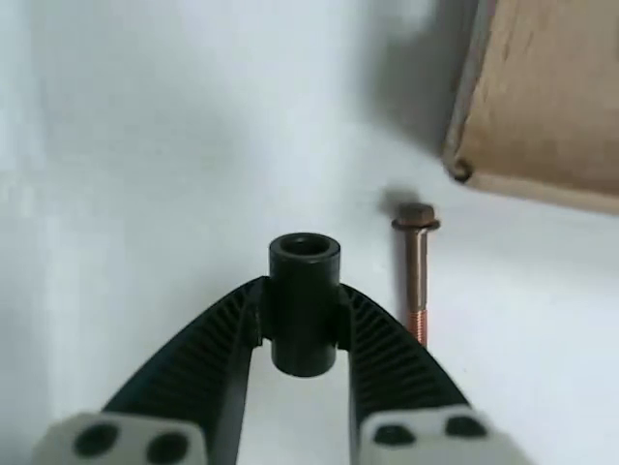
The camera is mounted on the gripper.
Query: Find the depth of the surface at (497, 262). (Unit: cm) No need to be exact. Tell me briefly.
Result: Looking through the camera, the surface at (497, 262) is about 20 centimetres away.
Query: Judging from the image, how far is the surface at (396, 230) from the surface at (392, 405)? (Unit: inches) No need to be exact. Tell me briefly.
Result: As the crow flies, the surface at (396, 230) to the surface at (392, 405) is 5 inches.
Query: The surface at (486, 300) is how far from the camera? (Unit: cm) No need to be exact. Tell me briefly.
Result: The camera sees the surface at (486, 300) at a depth of 20 centimetres.
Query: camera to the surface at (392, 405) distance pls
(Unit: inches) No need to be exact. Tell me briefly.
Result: In camera coordinates, the surface at (392, 405) has a depth of 3 inches.
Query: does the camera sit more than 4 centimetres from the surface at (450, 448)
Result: yes
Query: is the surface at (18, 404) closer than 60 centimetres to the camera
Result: yes
